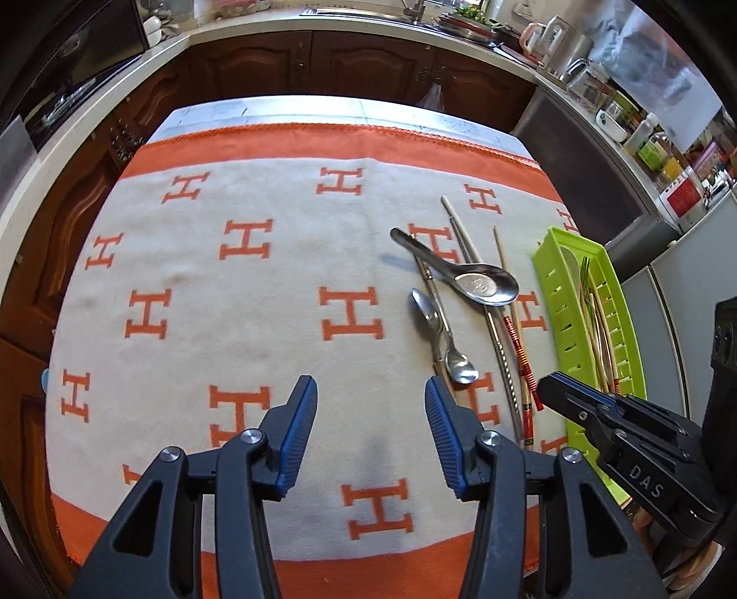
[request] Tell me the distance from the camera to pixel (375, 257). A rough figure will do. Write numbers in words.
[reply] Two hundred forty-two millimetres
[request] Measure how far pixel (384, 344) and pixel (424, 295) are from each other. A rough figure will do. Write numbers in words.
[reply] Fifty-four millimetres
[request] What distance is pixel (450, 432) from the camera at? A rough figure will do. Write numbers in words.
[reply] Eighty-five millimetres
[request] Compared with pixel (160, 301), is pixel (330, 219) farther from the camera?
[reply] Yes
